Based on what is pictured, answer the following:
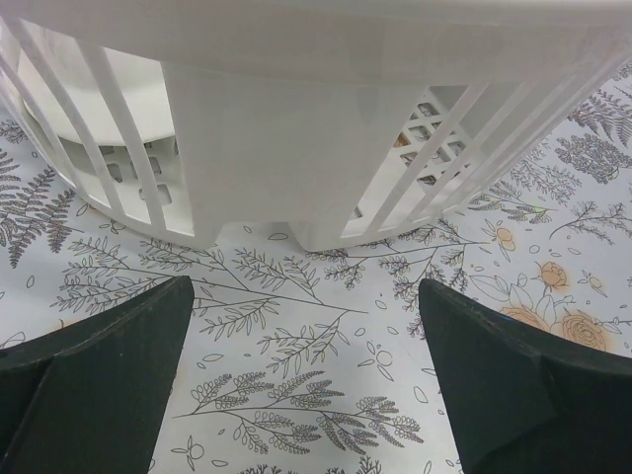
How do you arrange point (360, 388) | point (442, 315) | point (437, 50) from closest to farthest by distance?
1. point (437, 50)
2. point (442, 315)
3. point (360, 388)

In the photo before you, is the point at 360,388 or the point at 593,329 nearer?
the point at 360,388

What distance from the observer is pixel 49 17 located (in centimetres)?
8.7

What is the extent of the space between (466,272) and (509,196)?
81mm

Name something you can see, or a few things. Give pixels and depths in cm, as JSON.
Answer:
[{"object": "white plastic basket", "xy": [267, 138], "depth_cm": 13.1}]

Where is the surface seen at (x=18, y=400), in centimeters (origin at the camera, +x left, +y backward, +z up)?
(4.6, -6.1, -2.5)

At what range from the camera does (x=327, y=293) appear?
210 millimetres

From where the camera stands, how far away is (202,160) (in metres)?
0.138

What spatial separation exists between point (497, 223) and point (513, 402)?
200 mm

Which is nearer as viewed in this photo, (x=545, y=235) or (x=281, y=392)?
(x=281, y=392)

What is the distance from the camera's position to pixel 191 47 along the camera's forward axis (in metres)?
0.086

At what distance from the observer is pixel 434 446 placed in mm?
178

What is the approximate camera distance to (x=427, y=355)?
0.201 meters

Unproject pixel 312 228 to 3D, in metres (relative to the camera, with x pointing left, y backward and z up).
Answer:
(-0.002, -0.194, 0.006)

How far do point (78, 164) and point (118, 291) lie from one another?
0.080 metres

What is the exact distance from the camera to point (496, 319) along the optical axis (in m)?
0.101

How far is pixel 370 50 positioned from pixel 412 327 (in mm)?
154

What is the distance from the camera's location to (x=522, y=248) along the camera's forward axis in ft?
0.825
